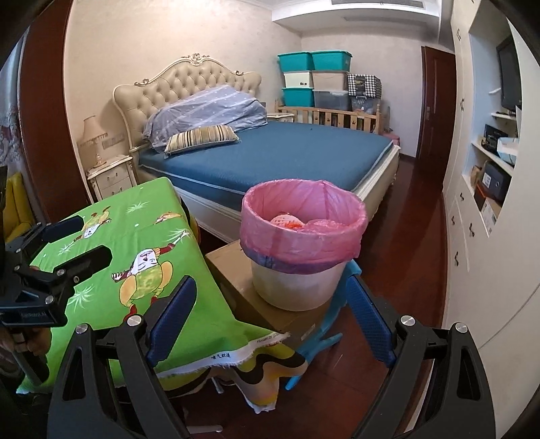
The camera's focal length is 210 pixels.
| the pink bag seen at <312, 249> measured width | 0.212 m. |
| the pink bag seen at <312, 249>/the cream nightstand seen at <113, 177> closer to camera | The pink bag. |
| measured distance the pink bag seen at <312, 249> to the cream nightstand seen at <113, 177> | 1.862 m. |
